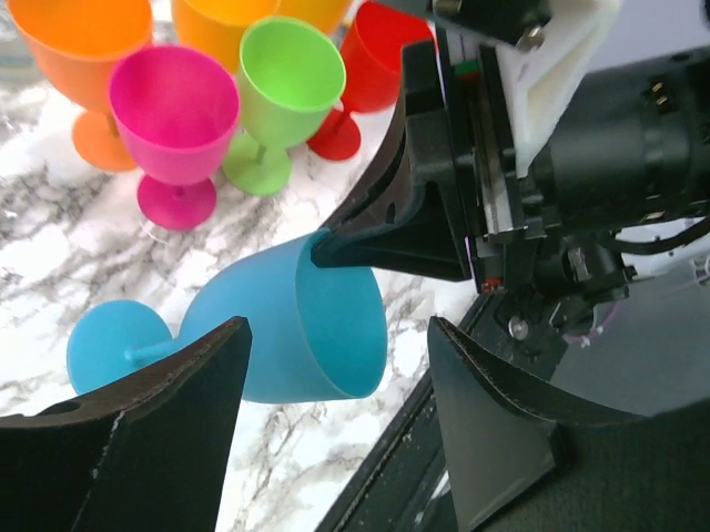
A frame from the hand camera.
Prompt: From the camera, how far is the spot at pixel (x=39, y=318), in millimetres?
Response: Roughly 370 millimetres.

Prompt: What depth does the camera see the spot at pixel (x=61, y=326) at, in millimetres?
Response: 375 millimetres.

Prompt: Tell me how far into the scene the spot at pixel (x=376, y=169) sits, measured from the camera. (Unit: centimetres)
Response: The camera is 18.0 centimetres from the spot at pixel (x=376, y=169).

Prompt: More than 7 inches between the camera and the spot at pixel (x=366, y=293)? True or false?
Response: true

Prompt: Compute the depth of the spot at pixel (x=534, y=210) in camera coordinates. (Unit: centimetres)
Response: The depth is 12.1 centimetres.

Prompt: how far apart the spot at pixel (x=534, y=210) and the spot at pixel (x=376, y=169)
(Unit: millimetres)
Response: Somewhere around 76 millimetres.

